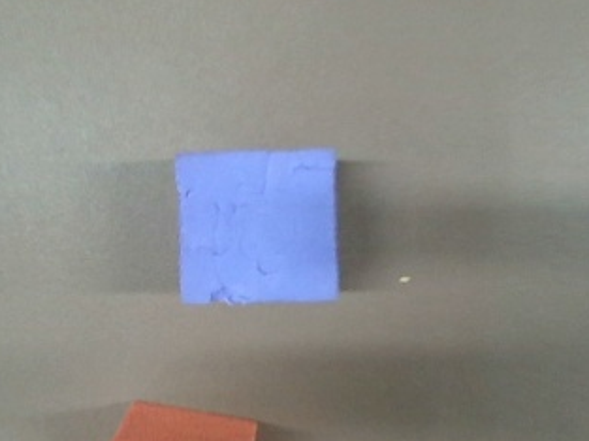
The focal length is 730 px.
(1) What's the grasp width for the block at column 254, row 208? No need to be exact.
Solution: 60 millimetres
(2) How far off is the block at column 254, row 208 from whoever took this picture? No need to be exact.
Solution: 283 millimetres
